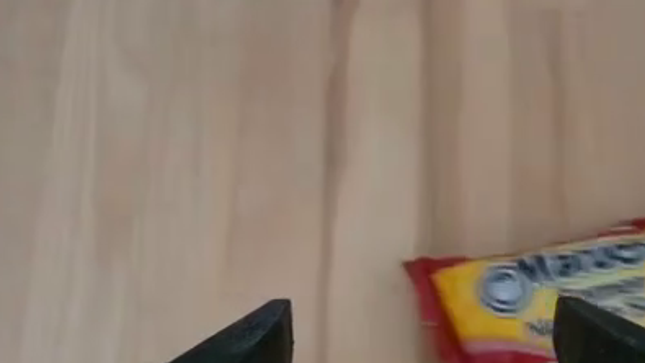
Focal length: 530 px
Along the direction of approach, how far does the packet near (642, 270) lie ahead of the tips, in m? Around 0.104 metres
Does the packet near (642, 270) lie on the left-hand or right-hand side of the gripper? Right
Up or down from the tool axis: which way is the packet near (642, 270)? Down
